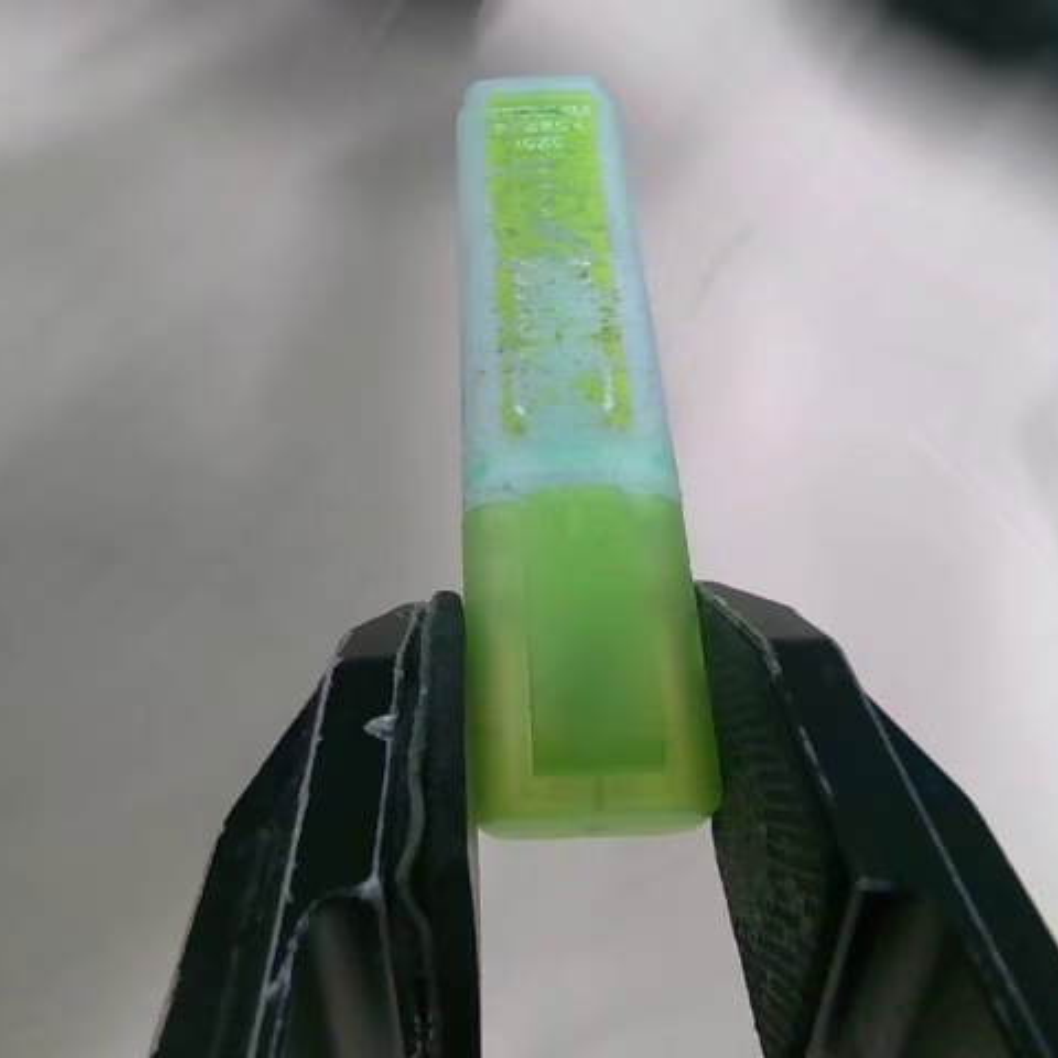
<question>Can you estimate how wide the highlighter actually is? Tell me briefly.</question>
<answer>Best guess: 0.023 m.</answer>
<question>What's the distance to the highlighter from the camera position? Tell me briefly.</question>
<answer>Roughly 0.094 m from the viewpoint.</answer>
